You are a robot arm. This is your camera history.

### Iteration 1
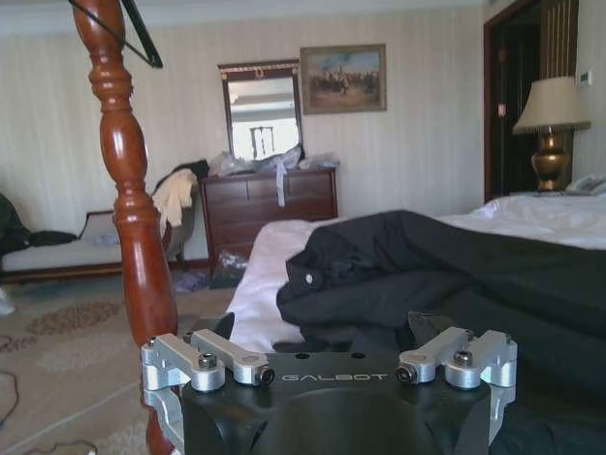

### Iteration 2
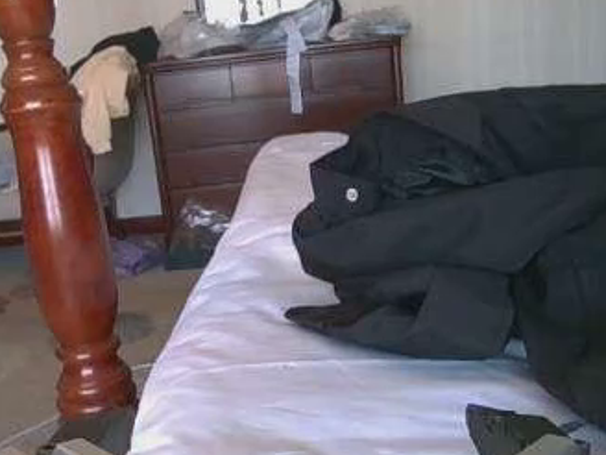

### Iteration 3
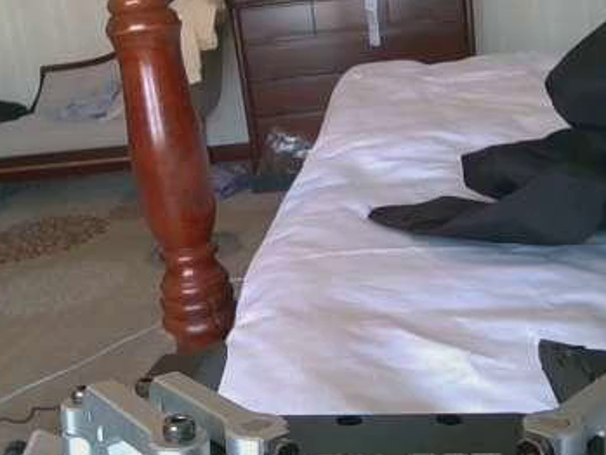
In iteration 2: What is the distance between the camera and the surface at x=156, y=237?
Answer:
Somewhere near 12.9 ft.
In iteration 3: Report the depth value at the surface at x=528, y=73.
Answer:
I'd say 4.7 ft.
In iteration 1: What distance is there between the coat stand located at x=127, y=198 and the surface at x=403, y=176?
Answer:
I get 11.3 ft.
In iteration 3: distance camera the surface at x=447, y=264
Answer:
1.7 ft from the camera.
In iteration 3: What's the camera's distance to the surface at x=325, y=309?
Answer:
The depth is 1.5 ft.
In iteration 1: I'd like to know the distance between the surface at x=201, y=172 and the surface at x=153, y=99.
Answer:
About 3.3 ft.
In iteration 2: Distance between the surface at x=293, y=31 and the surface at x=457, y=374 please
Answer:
9.6 ft or so.
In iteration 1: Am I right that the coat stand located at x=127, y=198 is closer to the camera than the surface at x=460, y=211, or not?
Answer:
yes
